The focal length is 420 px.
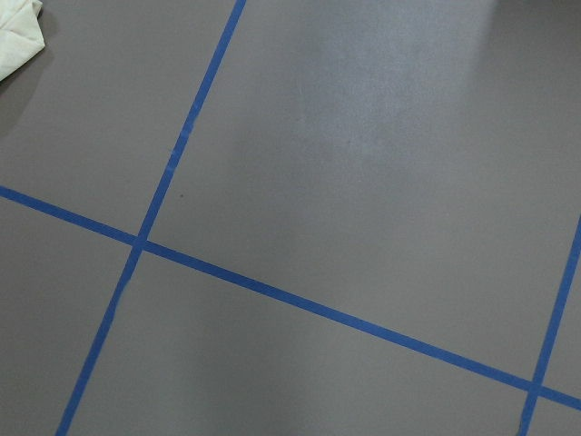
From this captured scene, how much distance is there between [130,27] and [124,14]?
0.02 metres

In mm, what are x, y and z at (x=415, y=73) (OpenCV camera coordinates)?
(126, -146, 426)

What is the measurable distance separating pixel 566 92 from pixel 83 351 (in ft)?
1.77

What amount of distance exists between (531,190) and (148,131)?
384 mm

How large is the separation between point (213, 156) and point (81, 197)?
135mm

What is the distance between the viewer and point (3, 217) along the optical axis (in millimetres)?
409

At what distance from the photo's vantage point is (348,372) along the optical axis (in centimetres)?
39.4

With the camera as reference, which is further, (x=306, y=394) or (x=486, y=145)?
(x=486, y=145)

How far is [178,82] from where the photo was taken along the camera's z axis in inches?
16.71

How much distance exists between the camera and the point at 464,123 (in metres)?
0.42

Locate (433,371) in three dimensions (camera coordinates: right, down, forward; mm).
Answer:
(133, 146, 394)

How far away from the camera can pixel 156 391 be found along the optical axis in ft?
1.28

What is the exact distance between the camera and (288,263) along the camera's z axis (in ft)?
1.33

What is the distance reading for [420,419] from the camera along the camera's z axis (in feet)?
1.28

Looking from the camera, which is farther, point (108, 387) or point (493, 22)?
point (493, 22)

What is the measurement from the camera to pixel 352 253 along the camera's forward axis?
0.41 m

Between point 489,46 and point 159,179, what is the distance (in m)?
0.36

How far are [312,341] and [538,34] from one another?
1.274 ft

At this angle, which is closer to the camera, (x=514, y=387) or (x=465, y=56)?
(x=514, y=387)

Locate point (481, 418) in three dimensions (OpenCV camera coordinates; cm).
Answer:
(17.7, 18.7, 38.9)

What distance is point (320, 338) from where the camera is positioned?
1.302 ft
